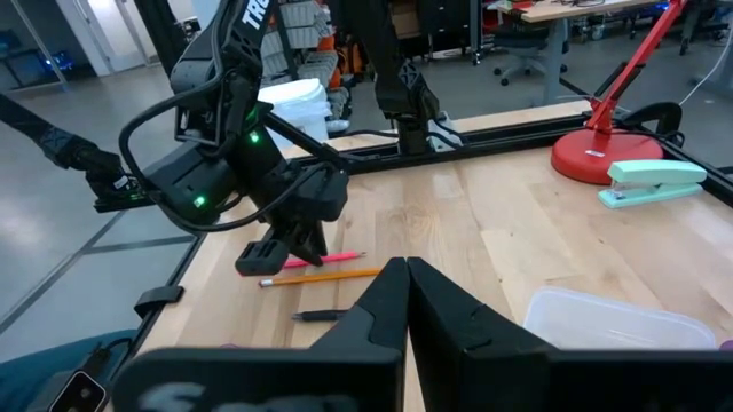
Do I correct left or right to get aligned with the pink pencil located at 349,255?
left

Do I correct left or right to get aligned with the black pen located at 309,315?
left

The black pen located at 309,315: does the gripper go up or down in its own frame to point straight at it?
down

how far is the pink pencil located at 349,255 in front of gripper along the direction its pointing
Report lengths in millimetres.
around 344 millimetres

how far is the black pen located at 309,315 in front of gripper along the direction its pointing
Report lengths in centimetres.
around 25.0 centimetres

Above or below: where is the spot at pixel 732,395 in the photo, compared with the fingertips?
below

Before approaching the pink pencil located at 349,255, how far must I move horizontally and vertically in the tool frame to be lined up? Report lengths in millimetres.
left: 35 millimetres, down: 176 millimetres

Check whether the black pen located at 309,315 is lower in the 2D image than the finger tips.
yes

